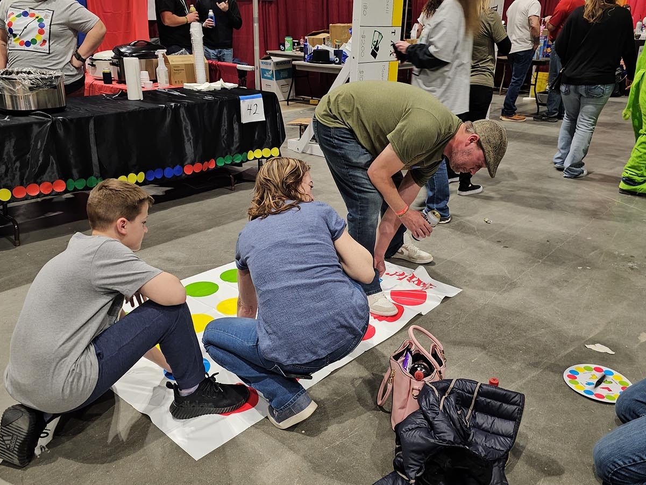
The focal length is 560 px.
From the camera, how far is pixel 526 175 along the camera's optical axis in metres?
5.05

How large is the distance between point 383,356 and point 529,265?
1.33 m

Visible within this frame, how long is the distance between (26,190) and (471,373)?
8.79 ft

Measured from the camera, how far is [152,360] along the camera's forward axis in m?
2.00

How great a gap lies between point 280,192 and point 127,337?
66cm

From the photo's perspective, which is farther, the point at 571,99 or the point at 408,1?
the point at 408,1

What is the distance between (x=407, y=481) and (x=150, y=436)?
85 centimetres

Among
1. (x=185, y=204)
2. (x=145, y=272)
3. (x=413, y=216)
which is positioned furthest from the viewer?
(x=185, y=204)

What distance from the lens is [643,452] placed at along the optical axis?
1561 mm

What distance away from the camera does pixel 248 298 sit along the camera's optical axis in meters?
2.08

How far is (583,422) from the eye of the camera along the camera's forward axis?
198cm

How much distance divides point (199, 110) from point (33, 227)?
135 centimetres

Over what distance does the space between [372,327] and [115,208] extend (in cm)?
130

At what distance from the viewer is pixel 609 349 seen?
2421 millimetres

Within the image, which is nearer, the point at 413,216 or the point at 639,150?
the point at 413,216

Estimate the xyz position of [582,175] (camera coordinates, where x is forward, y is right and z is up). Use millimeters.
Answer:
(4994, 2301, 591)

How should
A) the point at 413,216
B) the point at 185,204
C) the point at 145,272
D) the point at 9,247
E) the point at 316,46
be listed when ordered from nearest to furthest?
1. the point at 145,272
2. the point at 413,216
3. the point at 9,247
4. the point at 185,204
5. the point at 316,46

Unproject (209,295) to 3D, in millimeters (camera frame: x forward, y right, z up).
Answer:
(2812, -567, -263)

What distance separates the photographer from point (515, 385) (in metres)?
2.18

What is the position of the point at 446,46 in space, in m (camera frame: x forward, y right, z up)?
(3.59, 0.79, 1.25)

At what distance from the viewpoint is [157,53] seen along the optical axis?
15.1 feet

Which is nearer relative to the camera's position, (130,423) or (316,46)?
(130,423)

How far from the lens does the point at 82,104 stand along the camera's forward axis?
3.80 meters
